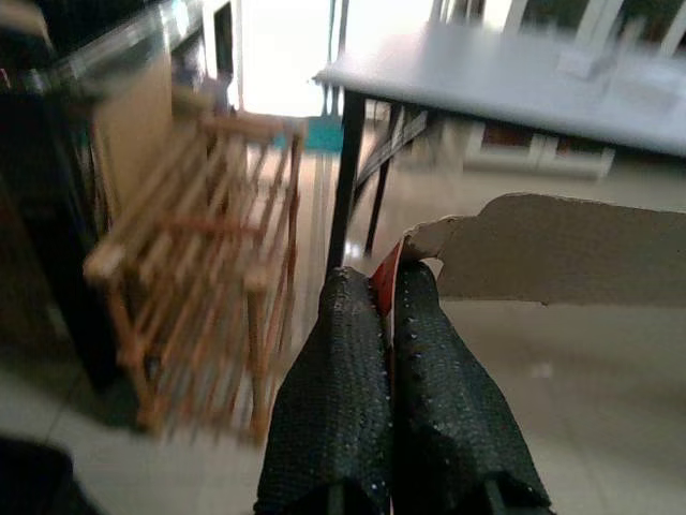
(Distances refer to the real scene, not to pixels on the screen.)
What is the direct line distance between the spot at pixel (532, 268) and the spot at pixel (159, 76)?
The estimated distance from the spot at pixel (159, 76) to the spot at pixel (532, 268) is 0.948 m.
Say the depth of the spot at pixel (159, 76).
The z-distance from the camera to the spot at pixel (159, 76) is 0.874 m.
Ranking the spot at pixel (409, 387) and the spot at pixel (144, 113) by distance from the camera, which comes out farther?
Between the spot at pixel (409, 387) and the spot at pixel (144, 113), the greater distance from the camera belongs to the spot at pixel (144, 113).
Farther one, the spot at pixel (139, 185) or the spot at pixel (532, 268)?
Depth comparison of the spot at pixel (139, 185) and the spot at pixel (532, 268): the farther is the spot at pixel (139, 185).
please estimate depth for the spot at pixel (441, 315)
The image puts the spot at pixel (441, 315) at a depth of 0.077 m.
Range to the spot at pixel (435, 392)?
The depth of the spot at pixel (435, 392) is 0.059 m.
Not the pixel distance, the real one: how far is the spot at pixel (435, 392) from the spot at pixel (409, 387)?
The vector from the spot at pixel (435, 392) to the spot at pixel (409, 387) has a length of 0.004 m.
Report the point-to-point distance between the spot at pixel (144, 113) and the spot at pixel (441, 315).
The distance of the spot at pixel (144, 113) from the spot at pixel (441, 315) is about 0.880 m.
